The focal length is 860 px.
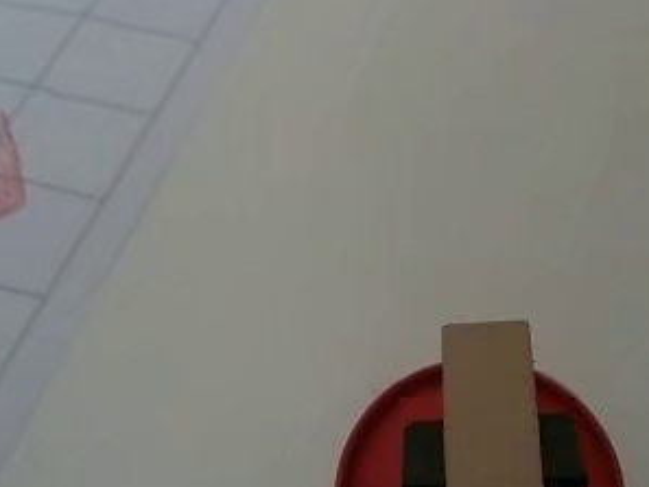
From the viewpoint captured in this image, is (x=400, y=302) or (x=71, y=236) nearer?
(x=400, y=302)

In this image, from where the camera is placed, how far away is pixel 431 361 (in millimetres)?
220

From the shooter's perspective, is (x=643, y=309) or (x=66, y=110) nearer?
(x=643, y=309)

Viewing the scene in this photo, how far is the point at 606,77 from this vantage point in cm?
26.3

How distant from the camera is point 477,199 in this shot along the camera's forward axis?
24.4 cm

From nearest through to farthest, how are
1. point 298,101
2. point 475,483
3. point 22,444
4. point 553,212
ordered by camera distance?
point 475,483, point 22,444, point 553,212, point 298,101

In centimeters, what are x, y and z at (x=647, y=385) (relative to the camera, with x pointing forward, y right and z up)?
(21.0, 8.2, -3.6)

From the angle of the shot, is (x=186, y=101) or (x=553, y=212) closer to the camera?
(x=553, y=212)

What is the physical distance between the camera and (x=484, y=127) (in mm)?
257

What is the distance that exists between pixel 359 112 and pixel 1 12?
123 mm

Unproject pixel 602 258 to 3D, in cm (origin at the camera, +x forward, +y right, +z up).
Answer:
(23.0, 7.7, -0.4)

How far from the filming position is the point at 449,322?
0.225 meters

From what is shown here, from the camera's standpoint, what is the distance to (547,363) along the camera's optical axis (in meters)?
0.216

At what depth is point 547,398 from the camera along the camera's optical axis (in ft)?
0.667

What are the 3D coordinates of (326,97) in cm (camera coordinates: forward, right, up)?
(26.8, 0.1, 4.5)

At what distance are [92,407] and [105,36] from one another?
0.125 metres

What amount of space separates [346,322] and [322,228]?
30 millimetres

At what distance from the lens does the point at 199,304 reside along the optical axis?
0.771 feet

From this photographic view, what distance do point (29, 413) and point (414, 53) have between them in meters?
0.151

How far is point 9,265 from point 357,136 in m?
0.101

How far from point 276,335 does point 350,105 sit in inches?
3.09

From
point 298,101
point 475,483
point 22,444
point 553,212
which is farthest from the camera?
point 298,101

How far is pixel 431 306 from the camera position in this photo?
22.8cm
